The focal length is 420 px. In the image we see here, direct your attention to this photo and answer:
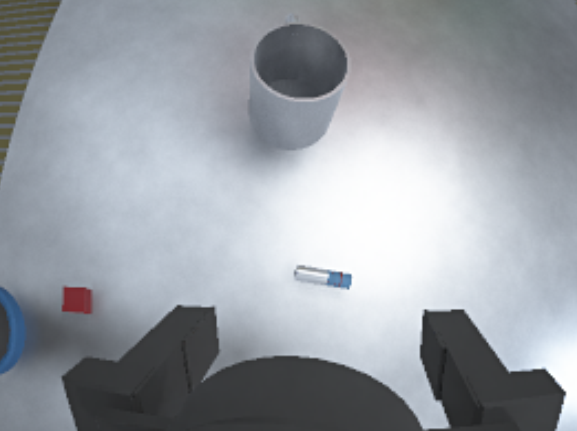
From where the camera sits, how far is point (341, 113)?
0.426 meters

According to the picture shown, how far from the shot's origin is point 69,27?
0.429 metres

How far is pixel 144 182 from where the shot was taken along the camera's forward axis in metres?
0.388

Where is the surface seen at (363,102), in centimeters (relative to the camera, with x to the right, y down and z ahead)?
(7.9, -12.1, 43.2)

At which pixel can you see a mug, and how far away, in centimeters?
(299, 74), 41.6 centimeters

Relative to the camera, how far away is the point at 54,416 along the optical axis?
320 millimetres

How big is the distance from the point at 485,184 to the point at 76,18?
1.718ft

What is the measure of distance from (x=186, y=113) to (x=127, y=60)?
10.4 centimetres

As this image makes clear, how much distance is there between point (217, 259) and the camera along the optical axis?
0.375 m

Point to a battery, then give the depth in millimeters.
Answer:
[323, 277], 364 millimeters

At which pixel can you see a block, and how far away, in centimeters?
[76, 299], 33.5 centimeters

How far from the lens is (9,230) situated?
362 mm

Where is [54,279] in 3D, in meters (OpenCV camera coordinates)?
(-0.225, 0.060, 0.355)

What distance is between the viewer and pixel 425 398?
35.5 centimetres

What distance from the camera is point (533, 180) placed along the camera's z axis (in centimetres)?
42.9
